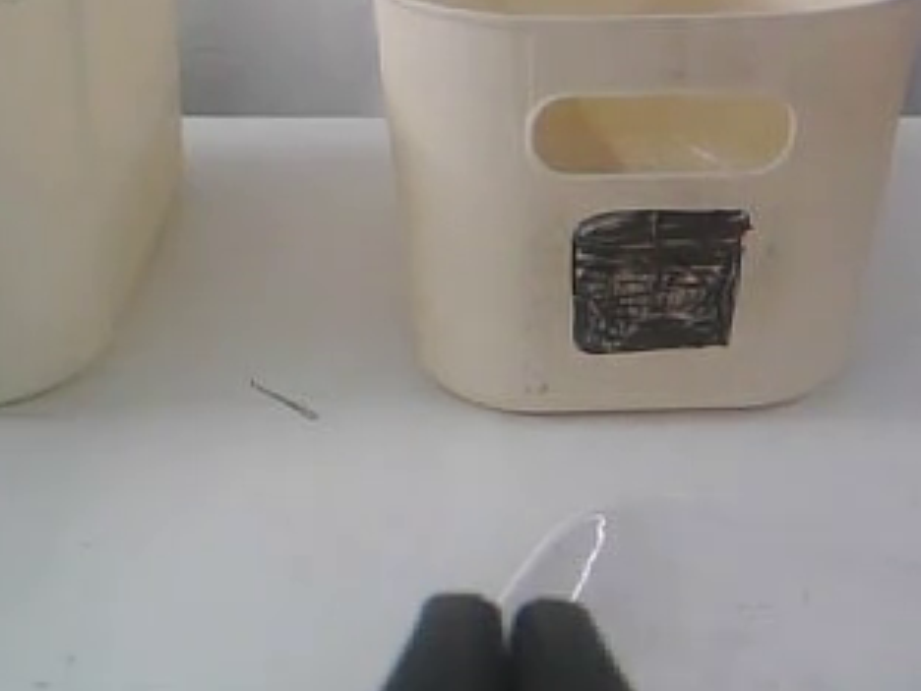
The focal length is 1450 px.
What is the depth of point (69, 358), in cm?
48.8
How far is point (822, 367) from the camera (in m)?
0.47
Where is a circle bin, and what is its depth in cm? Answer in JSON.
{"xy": [642, 146], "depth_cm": 48.7}
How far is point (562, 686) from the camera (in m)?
0.10
